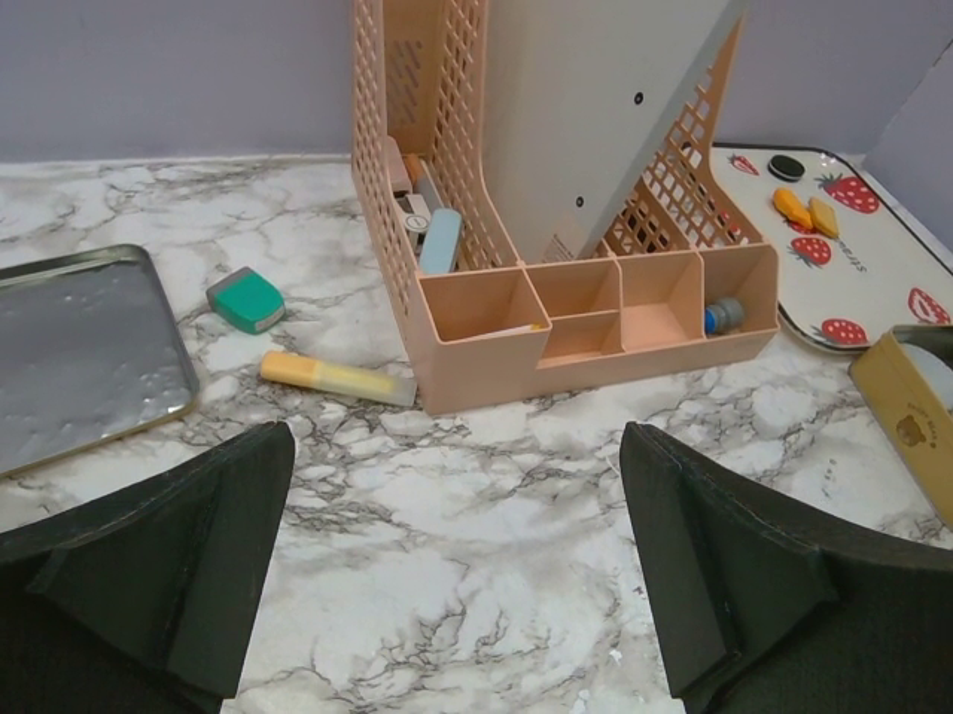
Prompt: Which way should the metal tray near (97, 371) slide to get closer to the centre of the photo, left or right?
Response: Right.

Prompt: After a vertical flip (top swapped with bottom), which half of the image would the green eraser be in, right or left?
Response: Left.

